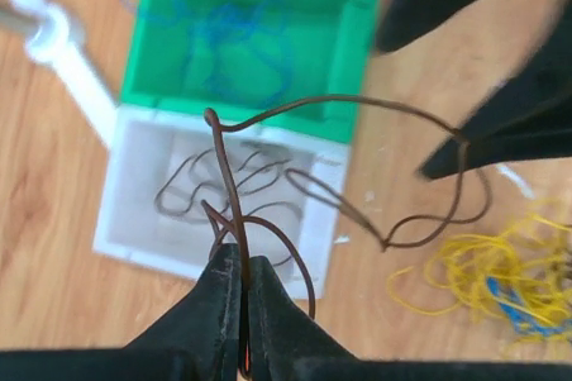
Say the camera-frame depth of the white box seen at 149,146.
Seen from the camera, the white box seen at 149,146 lies at a depth of 472 mm.
